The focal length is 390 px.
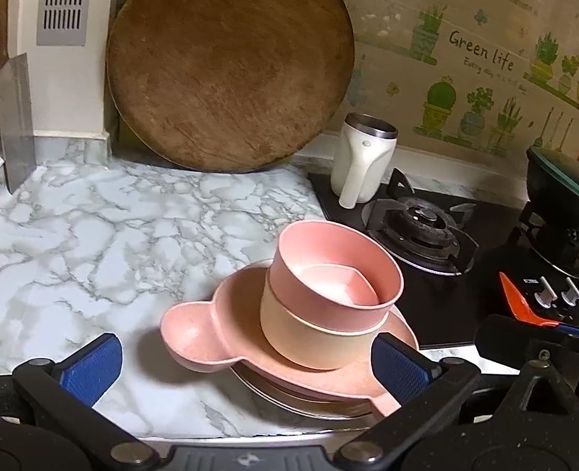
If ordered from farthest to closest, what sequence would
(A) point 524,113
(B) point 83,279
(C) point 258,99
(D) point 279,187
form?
(A) point 524,113
(D) point 279,187
(C) point 258,99
(B) point 83,279

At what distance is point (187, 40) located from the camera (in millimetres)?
493

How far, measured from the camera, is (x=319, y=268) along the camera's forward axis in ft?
1.171

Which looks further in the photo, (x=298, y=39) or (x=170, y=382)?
(x=298, y=39)

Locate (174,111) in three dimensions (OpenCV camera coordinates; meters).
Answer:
(-0.172, -0.188, 0.556)

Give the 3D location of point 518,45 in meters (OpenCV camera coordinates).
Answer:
(0.557, -0.444, 0.736)

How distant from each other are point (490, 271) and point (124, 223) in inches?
22.32

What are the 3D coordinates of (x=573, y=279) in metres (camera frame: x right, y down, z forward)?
(0.599, 0.088, 0.660)

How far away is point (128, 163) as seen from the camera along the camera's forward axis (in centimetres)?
60.9

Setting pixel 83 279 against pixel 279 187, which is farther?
pixel 279 187

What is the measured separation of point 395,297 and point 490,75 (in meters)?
0.741

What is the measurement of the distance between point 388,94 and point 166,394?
701mm

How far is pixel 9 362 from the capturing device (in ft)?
0.880

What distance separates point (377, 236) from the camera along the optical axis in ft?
1.897

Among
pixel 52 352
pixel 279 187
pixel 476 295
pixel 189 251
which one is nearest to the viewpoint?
pixel 52 352

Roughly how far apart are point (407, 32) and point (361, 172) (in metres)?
0.358

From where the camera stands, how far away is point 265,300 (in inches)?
12.84

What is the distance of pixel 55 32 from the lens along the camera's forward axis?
0.441m

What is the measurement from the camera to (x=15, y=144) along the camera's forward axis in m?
0.452

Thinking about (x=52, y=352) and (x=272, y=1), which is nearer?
(x=52, y=352)

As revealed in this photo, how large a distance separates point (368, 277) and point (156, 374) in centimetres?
21.0

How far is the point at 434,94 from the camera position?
779 millimetres

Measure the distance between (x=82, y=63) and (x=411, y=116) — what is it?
65.4 cm
